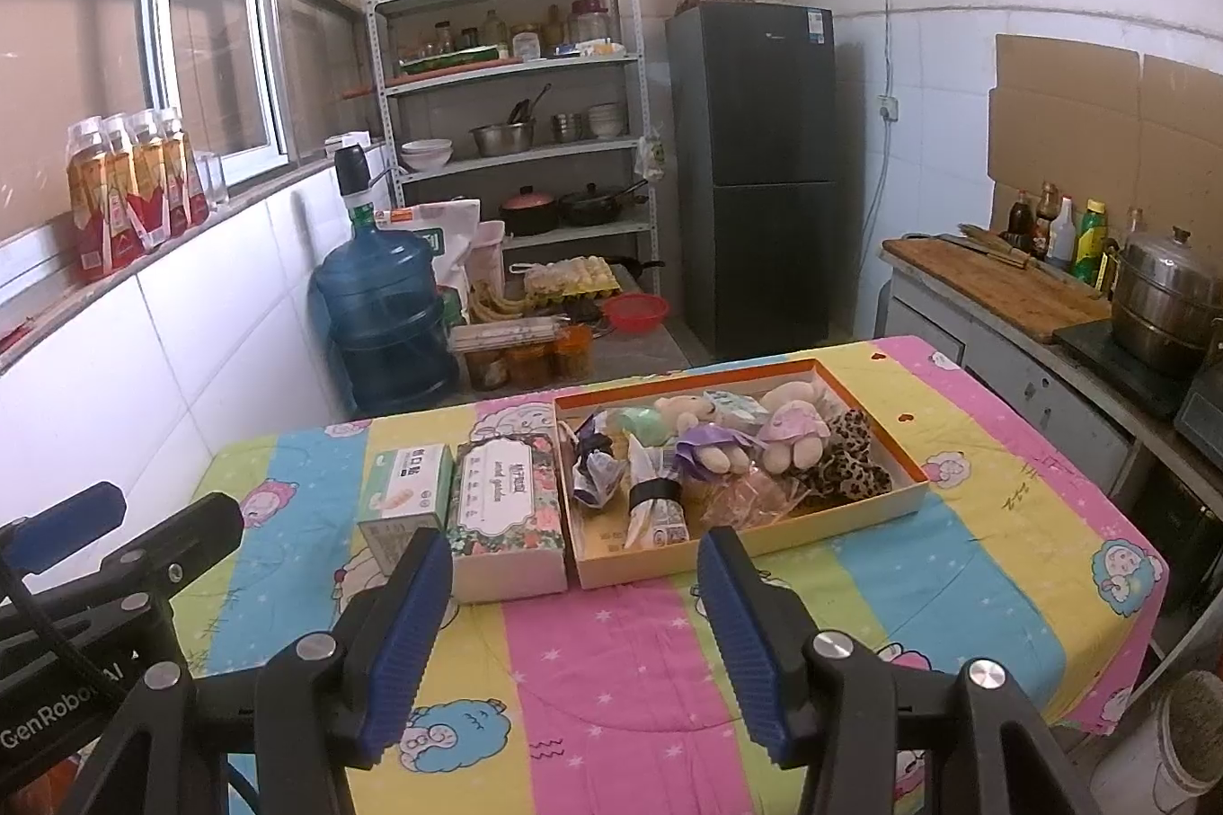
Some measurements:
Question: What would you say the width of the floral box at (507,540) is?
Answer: Around 3.3 in, I'd say.

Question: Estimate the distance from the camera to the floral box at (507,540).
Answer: 14.7 in, roughly.

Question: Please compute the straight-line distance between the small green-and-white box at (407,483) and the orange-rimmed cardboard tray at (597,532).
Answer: Approximately 6.2 in.

